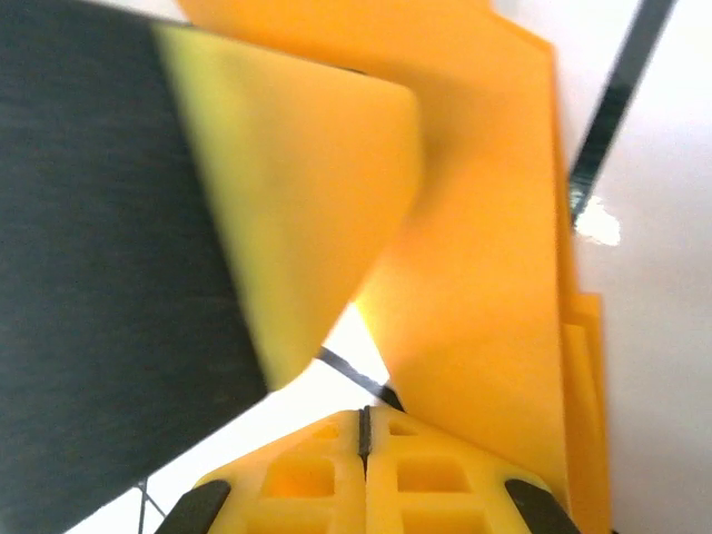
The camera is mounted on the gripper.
Operator: How close are the fingertips to the paper near column 490, row 224, distance-wise? Roughly is fine.
Robot: around 5 cm
